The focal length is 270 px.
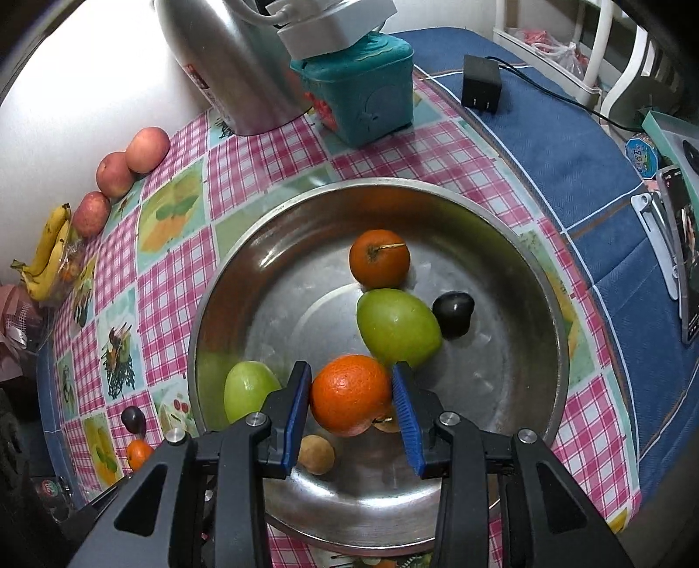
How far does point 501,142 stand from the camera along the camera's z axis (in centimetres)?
17.7

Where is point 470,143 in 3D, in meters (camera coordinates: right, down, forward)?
(0.105, -0.134, 0.183)

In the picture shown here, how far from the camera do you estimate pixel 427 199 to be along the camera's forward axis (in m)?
0.148

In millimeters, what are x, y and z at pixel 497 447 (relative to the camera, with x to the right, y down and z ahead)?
(48, 47, 67)

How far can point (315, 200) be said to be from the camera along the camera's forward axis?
0.163 metres

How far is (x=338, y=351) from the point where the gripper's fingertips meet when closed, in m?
0.041

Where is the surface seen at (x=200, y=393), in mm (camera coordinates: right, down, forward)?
(-98, 62, 152)

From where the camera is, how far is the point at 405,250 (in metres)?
0.148

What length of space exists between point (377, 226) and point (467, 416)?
5.29 inches

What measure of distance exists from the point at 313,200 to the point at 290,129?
134 mm

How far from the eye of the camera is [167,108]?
10.12 inches

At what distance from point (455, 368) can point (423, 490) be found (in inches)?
3.23

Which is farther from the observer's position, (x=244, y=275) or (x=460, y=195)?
(x=244, y=275)

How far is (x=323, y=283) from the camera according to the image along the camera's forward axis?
7.14 inches

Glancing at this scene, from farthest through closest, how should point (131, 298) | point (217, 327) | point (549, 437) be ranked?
point (131, 298), point (217, 327), point (549, 437)

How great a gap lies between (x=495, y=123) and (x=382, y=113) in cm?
11.2

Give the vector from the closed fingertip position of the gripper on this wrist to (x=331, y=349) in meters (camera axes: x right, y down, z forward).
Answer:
(-0.012, -0.005, 0.041)

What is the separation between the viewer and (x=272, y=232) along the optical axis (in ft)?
0.557

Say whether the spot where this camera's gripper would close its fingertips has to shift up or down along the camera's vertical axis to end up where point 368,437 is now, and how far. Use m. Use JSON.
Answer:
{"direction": "down", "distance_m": 0.049}

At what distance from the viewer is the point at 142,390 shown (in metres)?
0.200

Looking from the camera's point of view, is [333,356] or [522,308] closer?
[522,308]

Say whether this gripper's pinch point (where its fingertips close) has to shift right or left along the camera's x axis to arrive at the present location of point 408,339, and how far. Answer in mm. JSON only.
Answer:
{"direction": "right", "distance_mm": 28}

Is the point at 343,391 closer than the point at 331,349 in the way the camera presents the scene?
Yes

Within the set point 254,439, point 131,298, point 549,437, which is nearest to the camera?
point 254,439

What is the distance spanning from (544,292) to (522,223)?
0.227 ft

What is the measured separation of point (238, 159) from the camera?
234mm

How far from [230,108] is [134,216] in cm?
19.7
